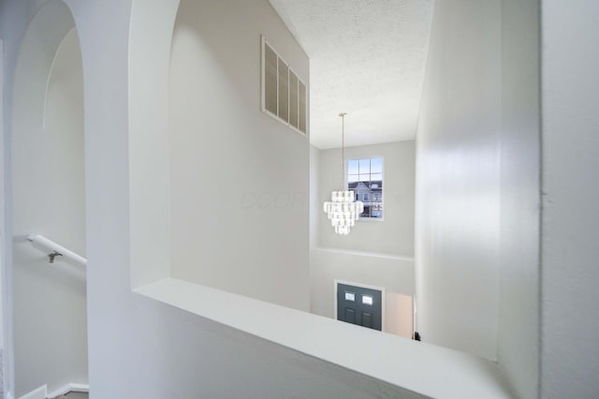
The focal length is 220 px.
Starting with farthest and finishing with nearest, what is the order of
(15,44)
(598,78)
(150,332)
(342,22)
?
(342,22)
(15,44)
(150,332)
(598,78)

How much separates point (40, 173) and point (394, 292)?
5507 mm

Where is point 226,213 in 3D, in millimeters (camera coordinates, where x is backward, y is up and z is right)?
(-1358, -83, -452)

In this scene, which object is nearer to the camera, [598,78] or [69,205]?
[598,78]

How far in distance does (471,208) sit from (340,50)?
2.07 m

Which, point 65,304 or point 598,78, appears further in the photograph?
point 65,304

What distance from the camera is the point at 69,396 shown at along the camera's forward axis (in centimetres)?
147

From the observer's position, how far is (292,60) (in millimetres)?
2066

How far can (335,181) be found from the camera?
593 centimetres

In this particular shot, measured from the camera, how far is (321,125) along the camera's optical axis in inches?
167

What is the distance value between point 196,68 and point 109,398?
151 centimetres

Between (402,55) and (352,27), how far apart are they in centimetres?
70

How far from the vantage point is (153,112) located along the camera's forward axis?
2.81 ft

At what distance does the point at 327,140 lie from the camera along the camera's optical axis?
5309mm

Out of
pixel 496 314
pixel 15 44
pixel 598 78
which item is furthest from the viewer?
pixel 15 44

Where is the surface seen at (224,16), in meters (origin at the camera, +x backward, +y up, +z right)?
(-1.32, 1.09, -0.45)

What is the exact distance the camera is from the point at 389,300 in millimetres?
4977

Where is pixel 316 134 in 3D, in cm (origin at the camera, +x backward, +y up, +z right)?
(-485, 143, 38)

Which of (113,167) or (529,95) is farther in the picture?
(113,167)

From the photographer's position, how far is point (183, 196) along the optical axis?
1.09 meters

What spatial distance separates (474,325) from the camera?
2.47 feet

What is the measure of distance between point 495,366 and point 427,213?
1989 millimetres

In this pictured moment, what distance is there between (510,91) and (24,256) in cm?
231
